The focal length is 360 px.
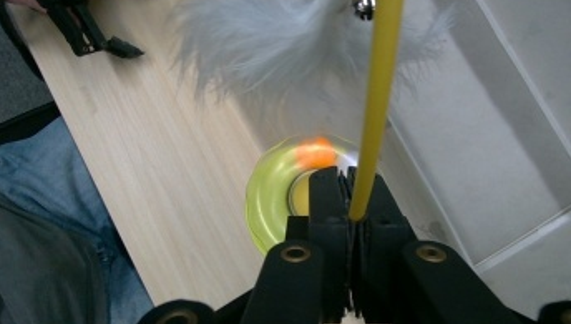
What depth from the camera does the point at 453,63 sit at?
0.46 m

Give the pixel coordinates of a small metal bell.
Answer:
[364, 4]

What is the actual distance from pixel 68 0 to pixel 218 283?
35.6 centimetres

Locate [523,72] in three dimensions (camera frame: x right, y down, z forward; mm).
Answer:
(315, -119, 457)

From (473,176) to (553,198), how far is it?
108mm

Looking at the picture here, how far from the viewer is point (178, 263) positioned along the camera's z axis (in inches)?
17.24

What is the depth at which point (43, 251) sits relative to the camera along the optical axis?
0.41 metres

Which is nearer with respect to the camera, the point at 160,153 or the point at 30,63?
the point at 160,153

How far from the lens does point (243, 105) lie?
1.529 ft

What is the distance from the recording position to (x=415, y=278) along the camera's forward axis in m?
0.07

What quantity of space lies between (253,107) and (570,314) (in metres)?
0.43

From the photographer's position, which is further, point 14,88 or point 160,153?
point 14,88

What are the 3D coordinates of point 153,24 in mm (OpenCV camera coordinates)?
(-171, -179, 488)

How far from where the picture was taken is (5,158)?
0.48 m

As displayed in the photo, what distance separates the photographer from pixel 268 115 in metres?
0.46

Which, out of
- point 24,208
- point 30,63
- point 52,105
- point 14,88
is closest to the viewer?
point 24,208

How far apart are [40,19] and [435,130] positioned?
1.731ft

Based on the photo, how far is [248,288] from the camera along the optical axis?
0.43 metres
